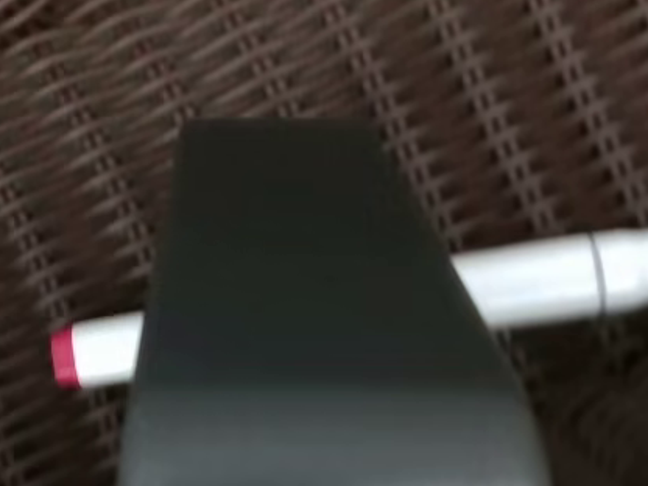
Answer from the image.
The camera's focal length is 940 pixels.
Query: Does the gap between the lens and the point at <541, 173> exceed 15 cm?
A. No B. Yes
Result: B
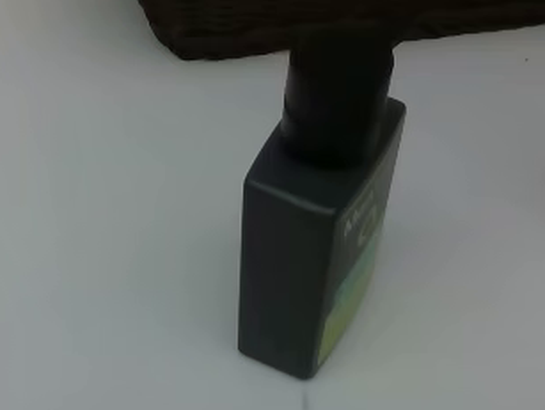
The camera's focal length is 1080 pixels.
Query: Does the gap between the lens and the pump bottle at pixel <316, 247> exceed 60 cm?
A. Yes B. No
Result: B
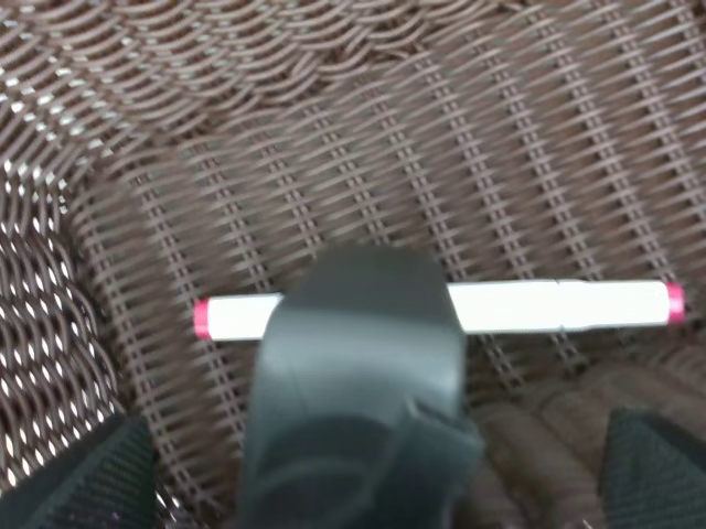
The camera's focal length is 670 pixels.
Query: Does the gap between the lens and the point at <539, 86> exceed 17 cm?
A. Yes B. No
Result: A
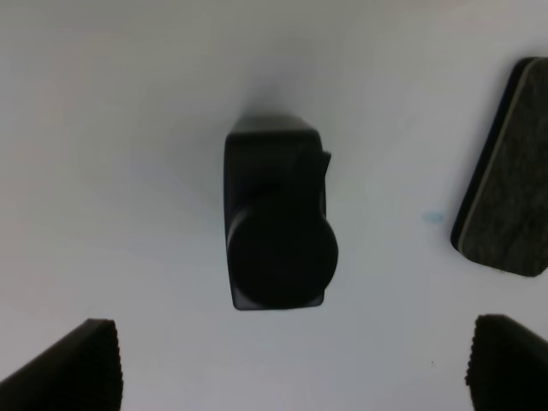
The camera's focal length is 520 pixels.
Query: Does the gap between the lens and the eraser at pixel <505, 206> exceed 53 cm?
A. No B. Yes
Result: A
